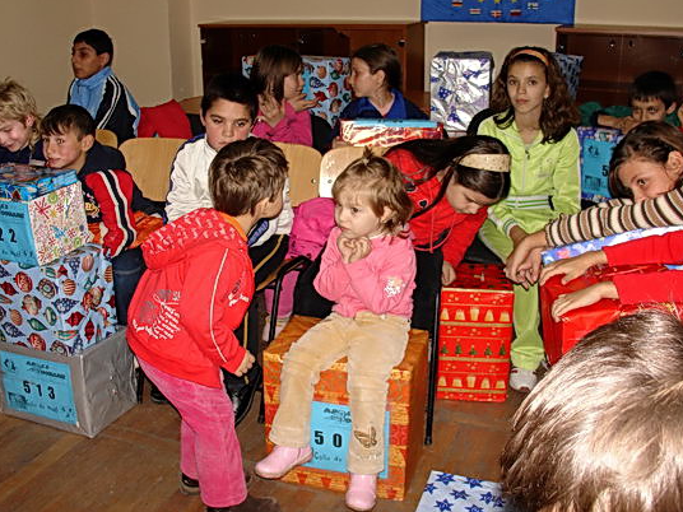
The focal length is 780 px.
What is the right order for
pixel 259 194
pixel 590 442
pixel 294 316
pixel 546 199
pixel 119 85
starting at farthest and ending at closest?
1. pixel 119 85
2. pixel 546 199
3. pixel 294 316
4. pixel 259 194
5. pixel 590 442

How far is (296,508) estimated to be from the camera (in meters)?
2.44

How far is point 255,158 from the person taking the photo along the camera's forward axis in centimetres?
229

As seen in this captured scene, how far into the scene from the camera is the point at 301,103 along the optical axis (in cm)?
408

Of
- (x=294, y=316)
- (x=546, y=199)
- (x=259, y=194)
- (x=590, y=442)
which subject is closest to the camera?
(x=590, y=442)

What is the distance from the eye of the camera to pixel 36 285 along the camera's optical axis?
262 cm

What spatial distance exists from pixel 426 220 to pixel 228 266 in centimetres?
99

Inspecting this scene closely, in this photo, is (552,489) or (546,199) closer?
(552,489)

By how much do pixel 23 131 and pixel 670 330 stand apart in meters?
2.96

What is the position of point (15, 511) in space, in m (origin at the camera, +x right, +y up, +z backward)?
(-1.02, -0.80, -2.42)

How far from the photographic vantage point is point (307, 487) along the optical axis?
2545 millimetres

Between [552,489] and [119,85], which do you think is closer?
[552,489]

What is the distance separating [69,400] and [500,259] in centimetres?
173

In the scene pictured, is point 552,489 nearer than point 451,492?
Yes

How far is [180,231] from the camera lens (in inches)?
87.0

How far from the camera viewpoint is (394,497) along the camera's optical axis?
2468 mm

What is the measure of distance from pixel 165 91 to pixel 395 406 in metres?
5.61

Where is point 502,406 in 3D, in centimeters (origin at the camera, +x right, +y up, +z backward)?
(62, -58, -302)

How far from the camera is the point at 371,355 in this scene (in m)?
2.32

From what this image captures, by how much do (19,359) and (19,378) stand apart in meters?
0.09

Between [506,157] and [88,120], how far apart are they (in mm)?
1645

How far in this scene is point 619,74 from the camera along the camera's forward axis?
592cm

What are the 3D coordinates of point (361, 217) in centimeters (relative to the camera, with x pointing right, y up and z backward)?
(6, 12, -240)
